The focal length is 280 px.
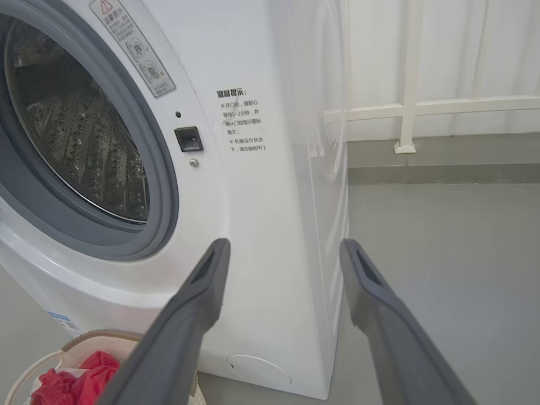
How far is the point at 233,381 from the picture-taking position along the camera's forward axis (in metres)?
0.46

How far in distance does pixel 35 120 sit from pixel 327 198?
0.44m

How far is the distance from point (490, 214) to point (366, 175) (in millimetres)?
347

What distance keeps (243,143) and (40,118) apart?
0.41 meters

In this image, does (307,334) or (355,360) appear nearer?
(307,334)

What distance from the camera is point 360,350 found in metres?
0.47

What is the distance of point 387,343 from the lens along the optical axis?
6.4 cm

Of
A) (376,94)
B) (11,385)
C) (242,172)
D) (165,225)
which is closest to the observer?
(242,172)

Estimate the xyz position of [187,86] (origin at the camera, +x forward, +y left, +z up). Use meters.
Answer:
(0.202, 0.061, 0.085)

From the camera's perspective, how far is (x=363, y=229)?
2.402 ft

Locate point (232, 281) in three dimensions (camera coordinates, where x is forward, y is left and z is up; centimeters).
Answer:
(28.7, 3.9, -8.3)

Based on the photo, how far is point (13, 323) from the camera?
0.69m

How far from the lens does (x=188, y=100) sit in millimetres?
208

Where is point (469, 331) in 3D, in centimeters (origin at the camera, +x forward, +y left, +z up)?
(45.7, -34.6, -22.4)

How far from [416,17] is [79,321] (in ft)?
3.36

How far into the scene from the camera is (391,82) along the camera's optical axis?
31.99 inches

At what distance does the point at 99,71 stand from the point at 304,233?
0.688 feet

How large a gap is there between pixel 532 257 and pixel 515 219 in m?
0.14

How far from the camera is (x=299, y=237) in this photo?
22.6 cm

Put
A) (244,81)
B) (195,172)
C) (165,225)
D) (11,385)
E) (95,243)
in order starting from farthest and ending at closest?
(11,385) → (95,243) → (165,225) → (195,172) → (244,81)

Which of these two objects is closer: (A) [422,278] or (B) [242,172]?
(B) [242,172]

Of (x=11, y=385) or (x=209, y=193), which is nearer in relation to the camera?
(x=209, y=193)

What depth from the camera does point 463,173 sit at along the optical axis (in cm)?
79.3
